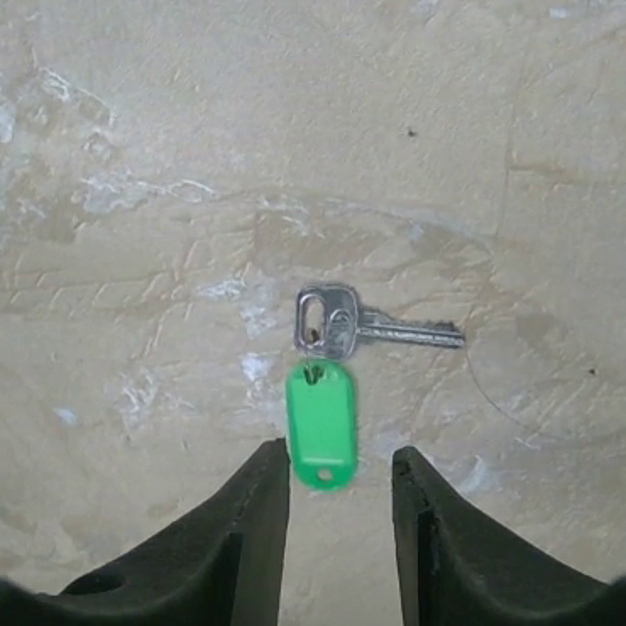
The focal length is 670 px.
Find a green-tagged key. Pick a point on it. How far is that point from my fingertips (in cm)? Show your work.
Where the fingertips would meet: pixel (339, 465), depth ~ 15.0 cm
Green-tagged key: pixel (320, 389), depth ~ 21.5 cm
Forward = object depth - fingertip depth = 21.5 - 15.0 = 6.5 cm
Right of the fingertips ~ -0.6 cm
Down from the fingertips ~ -1.7 cm
Distance = sqrt(forward**2 + right**2 + down**2) = sqrt(6.5**2 + (-0.6)**2 + (-1.7)**2) = 6.7 cm
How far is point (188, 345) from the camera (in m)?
0.22
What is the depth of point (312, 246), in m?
0.20
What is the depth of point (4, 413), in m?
0.25
